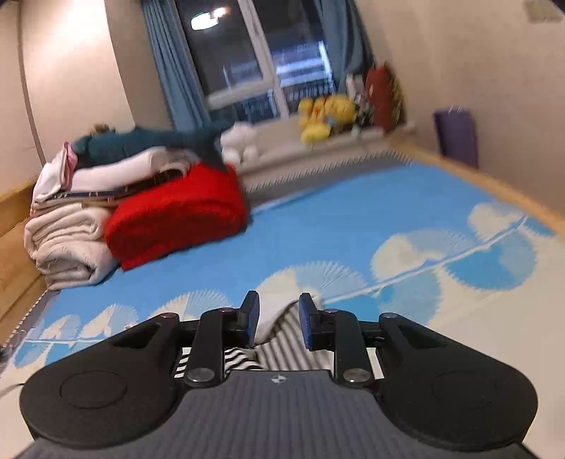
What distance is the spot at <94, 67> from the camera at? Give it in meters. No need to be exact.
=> 1.02 meters
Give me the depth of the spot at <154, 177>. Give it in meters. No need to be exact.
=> 0.95 meters
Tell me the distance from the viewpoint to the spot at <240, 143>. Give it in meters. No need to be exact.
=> 1.39 meters
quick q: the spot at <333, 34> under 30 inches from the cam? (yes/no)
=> no
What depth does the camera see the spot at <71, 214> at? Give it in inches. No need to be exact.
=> 36 inches
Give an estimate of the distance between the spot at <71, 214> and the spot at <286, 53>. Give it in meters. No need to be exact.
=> 1.94 meters
